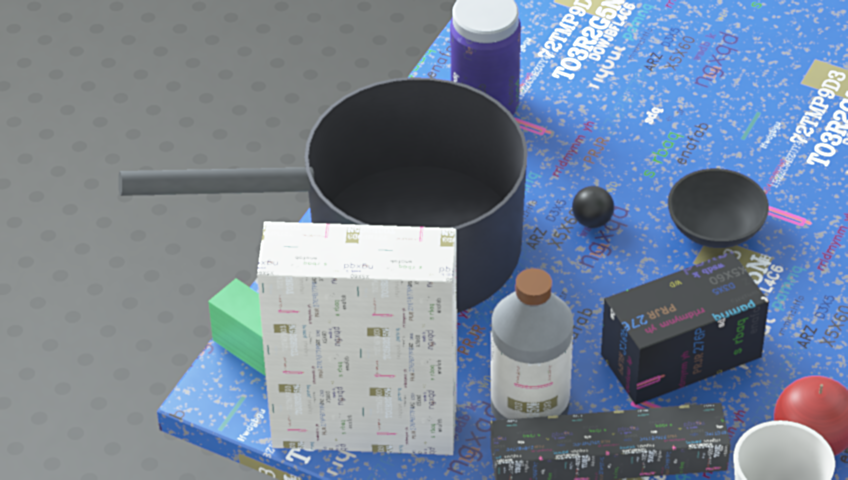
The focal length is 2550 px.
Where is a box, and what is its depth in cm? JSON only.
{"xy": [359, 336], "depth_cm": 209.5}
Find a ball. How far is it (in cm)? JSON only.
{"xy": [593, 207], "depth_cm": 235.6}
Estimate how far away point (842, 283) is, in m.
2.334
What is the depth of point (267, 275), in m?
2.047
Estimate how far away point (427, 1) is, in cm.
351.3
